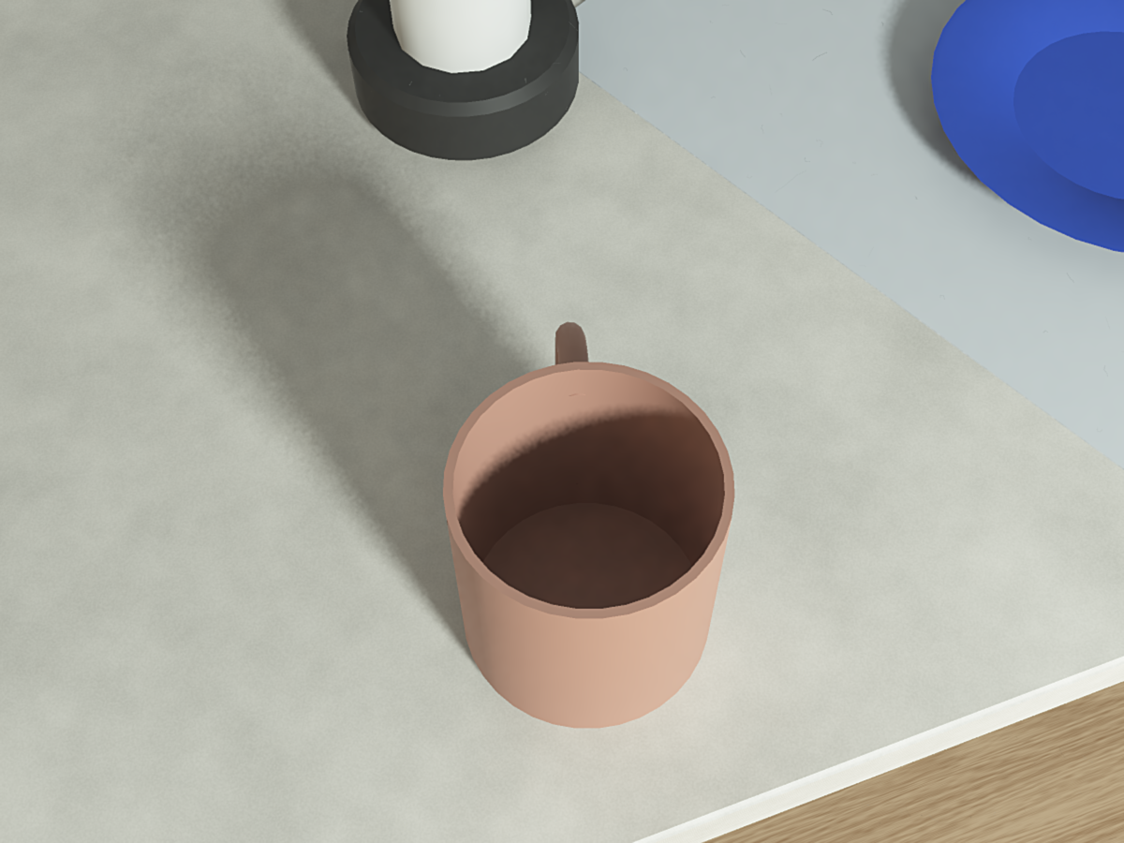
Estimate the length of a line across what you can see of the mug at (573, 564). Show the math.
True span ≈ 12.5 cm
Edge pixels: (542, 720), (614, 364)
Apparent span = √((614 − 542)² + (720 − 364)²) = 363 px
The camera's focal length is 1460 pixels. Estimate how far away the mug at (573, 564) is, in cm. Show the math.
Distance = focal length × true span / apparent span = 1460 × 12.5 / 363 = 50.3 cm
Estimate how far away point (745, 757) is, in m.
0.492
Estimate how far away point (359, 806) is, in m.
0.485
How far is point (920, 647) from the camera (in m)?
0.512
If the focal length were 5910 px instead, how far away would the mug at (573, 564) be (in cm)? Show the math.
Distance = focal length × true span / apparent span = 5910 × 12.5 / 363 = 203.5 cm
